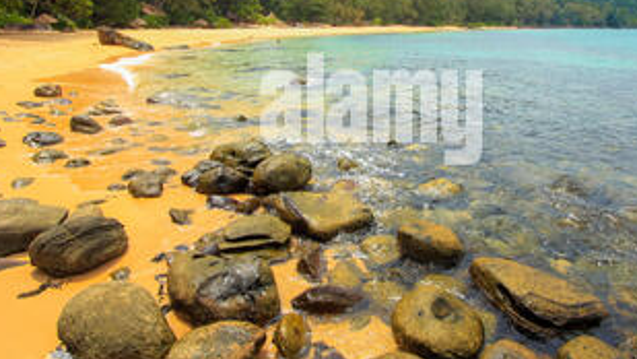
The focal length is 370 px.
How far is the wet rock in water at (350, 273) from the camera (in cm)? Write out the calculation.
Opposite edges: (327, 276), (367, 276)
True size ≈ 40.4 cm
Size in pixels = 367 - 327 = 40 px
Depth = focal length * true size / size in pixels = 370 * 40.4 / 40 = 373.7 cm
